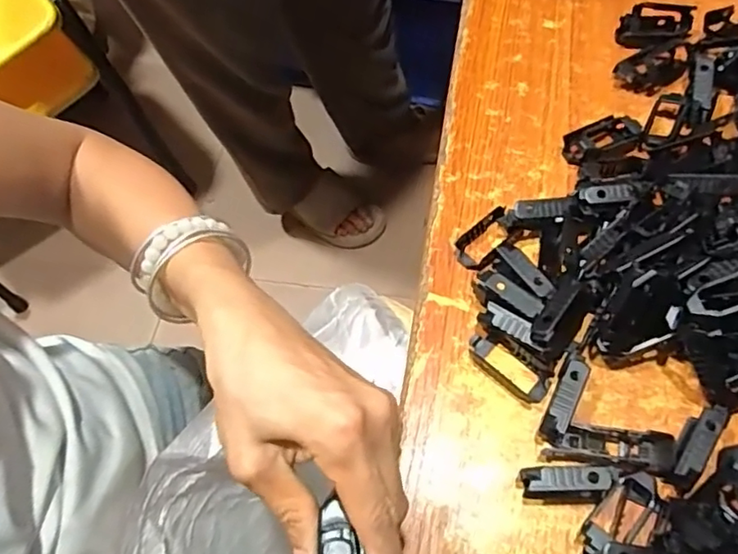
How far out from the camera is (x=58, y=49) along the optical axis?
873mm

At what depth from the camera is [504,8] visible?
1.561 feet

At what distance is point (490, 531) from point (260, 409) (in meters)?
0.146

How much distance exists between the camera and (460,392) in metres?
0.334

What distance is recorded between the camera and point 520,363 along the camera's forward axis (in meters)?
0.339

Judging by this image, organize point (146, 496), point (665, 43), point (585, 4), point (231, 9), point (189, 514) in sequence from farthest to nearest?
1. point (231, 9)
2. point (585, 4)
3. point (665, 43)
4. point (189, 514)
5. point (146, 496)

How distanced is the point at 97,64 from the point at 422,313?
774 millimetres

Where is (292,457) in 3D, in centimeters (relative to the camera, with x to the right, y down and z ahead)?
(-3.2, 7.5, 24.5)

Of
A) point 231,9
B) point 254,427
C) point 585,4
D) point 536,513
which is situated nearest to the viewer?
point 254,427

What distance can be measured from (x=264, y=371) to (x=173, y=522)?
0.176 meters

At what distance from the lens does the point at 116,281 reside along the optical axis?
1.159 meters

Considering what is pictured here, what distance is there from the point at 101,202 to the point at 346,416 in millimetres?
210

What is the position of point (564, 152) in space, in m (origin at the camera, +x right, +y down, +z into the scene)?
(0.137, -0.088, 0.402)

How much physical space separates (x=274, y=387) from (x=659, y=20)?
16.21 inches

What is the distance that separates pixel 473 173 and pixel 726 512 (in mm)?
250

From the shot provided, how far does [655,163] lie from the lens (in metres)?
0.380

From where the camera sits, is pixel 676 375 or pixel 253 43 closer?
pixel 676 375

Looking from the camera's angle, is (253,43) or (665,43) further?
(253,43)

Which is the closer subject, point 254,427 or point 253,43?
point 254,427

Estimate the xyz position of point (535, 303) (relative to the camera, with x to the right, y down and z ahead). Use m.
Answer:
(0.096, 0.015, 0.330)

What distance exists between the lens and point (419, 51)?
1.127 m

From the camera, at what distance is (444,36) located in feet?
3.588

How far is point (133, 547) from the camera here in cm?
32.1
